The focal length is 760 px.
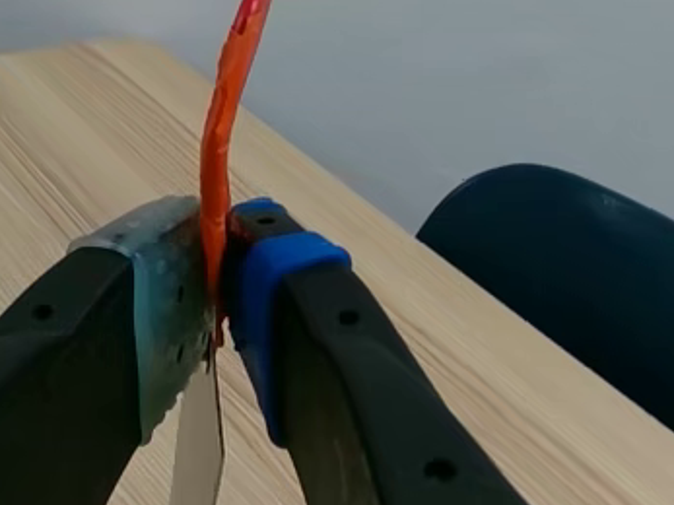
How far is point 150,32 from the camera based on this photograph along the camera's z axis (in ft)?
2.462

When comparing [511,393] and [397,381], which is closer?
[397,381]

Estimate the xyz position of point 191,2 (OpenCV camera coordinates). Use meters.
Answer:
(-0.146, -0.249, 0.739)

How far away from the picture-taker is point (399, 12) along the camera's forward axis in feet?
2.556

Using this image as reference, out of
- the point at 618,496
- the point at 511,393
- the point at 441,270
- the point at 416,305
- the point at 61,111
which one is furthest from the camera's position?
the point at 61,111

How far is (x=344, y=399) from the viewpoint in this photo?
0.076 m

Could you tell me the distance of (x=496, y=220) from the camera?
588 mm

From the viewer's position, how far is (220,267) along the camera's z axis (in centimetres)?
12.2

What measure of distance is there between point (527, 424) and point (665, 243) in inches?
7.01

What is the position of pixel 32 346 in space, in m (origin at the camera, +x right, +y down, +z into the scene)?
(-0.032, 0.010, 0.078)

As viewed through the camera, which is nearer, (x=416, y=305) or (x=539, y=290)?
(x=416, y=305)

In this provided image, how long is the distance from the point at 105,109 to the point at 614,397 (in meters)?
0.454

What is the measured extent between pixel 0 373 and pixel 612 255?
539mm

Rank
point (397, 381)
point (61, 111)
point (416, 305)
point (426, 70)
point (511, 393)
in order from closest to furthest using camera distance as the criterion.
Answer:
point (397, 381) < point (511, 393) < point (416, 305) < point (61, 111) < point (426, 70)

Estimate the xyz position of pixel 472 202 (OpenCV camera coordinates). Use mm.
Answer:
(104, -39, 594)

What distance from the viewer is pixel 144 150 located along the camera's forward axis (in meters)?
0.603

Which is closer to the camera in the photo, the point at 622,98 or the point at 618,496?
the point at 618,496

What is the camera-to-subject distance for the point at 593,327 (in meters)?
0.560

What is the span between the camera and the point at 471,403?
0.477 meters

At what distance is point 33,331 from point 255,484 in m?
0.330

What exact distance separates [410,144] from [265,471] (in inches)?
21.90

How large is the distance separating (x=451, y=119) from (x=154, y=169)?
1.336ft

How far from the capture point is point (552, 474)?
1.473 ft
